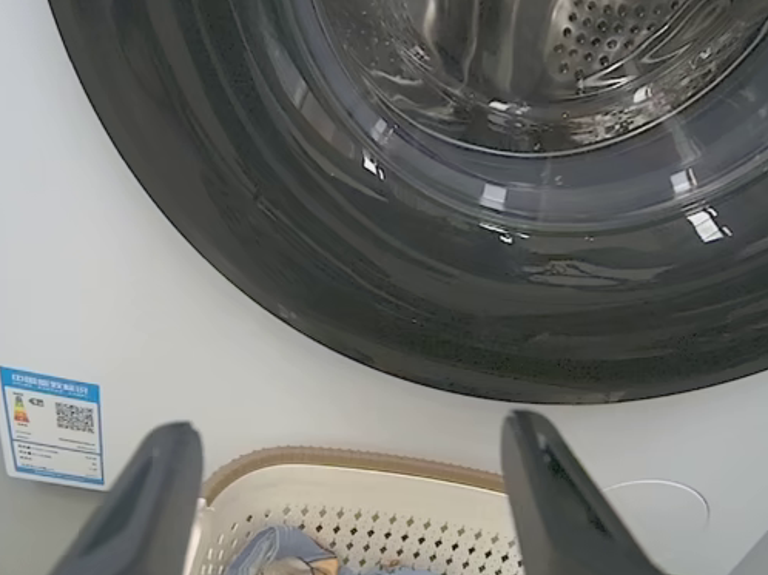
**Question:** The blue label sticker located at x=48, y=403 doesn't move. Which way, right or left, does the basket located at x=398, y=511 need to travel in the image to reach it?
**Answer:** Left

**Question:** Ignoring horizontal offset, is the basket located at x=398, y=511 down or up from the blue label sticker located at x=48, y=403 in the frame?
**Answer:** Down

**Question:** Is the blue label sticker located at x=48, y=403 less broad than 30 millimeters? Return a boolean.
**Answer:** False

